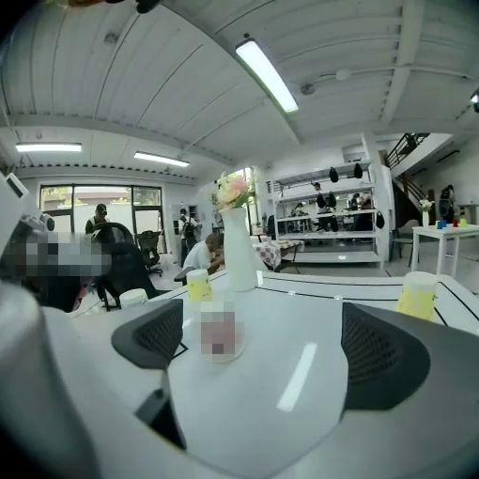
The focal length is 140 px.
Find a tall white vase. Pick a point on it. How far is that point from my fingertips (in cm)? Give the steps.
Where the fingertips would meet: pixel (251, 301), depth ≈ 10.7 cm
Tall white vase: pixel (239, 253), depth ≈ 39.1 cm
Ahead = object depth − fingertip depth = 39.1 − 10.7 = 28.4 cm
Right of the fingertips ≈ -5.1 cm
Down from the fingertips ≈ -0.1 cm
Total distance = √(ahead² + right² + down²) = √(28.4² + (-5.1)² + (-0.1)²) = 28.9 cm
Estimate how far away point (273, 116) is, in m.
2.135
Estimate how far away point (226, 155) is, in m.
3.458
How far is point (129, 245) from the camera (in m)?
0.535
